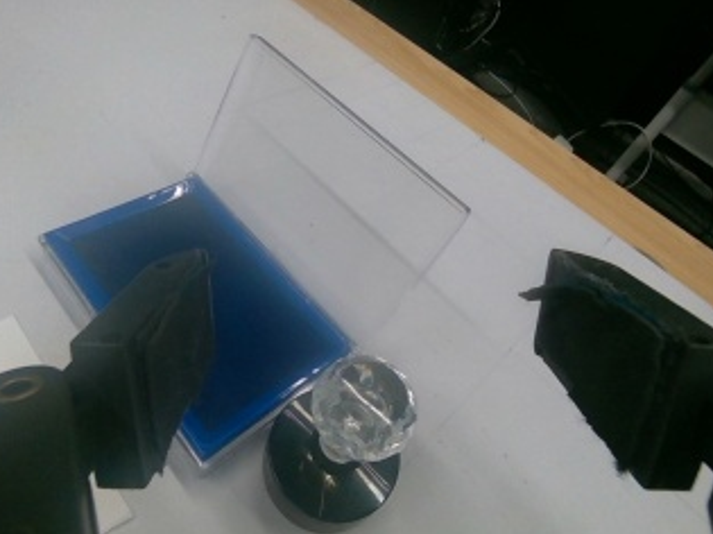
[request] is the point at (179,367) further away than 0.05 m from cam
[reply] yes
[request] Estimate how far the stamp at pixel (345,446) lies from the point at (435,487) in the physical scene. Use a full sentence.
[reply] Between the point at (435,487) and the stamp at pixel (345,446), the distance is 0.09 m.
[request] How far does the stamp at pixel (345,446) lie from the point of view of this shot? Use a full sentence.
[reply] Relative to the camera, the stamp at pixel (345,446) sits at a depth of 0.15 m.
[request] Estimate the real-world distance between the point at (238,177) and the point at (179,367). Use a full sentence.
[reply] The actual distance between the point at (238,177) and the point at (179,367) is close to 0.20 m.
[request] Give me the depth of the point at (673,410). Use a full sentence.
[reply] The z-distance from the camera to the point at (673,410) is 0.07 m.
[request] What's farther from the viewpoint: the point at (607,347) or the point at (397,517)? Use a full sentence.
[reply] Of the pair the point at (607,347) and the point at (397,517), the one farther out is the point at (397,517).
